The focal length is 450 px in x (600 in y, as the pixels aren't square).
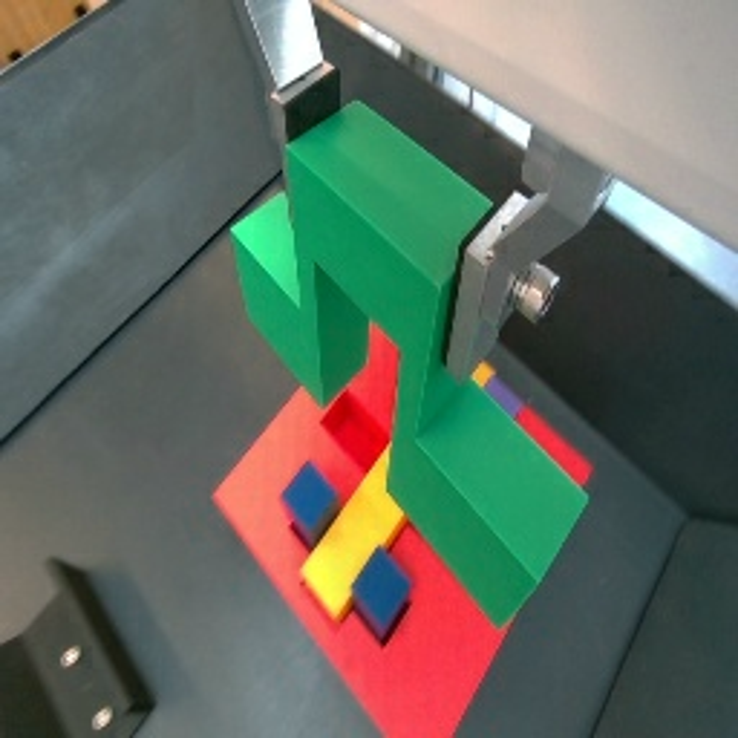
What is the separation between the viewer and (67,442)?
1.510 ft

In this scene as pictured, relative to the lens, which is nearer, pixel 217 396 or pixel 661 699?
pixel 661 699

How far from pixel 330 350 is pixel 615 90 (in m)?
0.142

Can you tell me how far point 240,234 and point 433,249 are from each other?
114 mm

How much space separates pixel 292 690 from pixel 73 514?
0.817ft

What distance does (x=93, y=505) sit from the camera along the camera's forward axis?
43.6cm

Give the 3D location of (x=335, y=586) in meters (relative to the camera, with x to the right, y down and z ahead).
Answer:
(-0.018, 0.119, 0.325)

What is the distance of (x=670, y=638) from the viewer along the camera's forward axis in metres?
0.358

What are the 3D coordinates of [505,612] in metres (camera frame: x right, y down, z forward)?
(0.051, 0.065, 0.158)

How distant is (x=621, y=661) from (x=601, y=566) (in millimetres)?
58

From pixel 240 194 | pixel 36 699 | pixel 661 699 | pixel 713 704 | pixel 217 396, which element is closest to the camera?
pixel 713 704

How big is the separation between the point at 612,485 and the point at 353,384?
0.260m

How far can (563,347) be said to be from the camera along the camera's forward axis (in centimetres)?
43.3

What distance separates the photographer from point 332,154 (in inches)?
5.43

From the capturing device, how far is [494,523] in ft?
0.472

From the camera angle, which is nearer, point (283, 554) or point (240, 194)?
point (283, 554)

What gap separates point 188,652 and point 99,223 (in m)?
0.349

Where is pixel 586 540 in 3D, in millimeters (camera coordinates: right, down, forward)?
(208, 119, 412)

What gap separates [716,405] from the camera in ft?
1.122

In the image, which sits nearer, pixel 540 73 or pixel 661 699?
pixel 540 73

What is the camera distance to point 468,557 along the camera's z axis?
164 mm

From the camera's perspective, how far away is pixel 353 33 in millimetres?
452

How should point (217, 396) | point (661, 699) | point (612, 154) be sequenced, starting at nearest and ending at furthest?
point (612, 154) < point (661, 699) < point (217, 396)
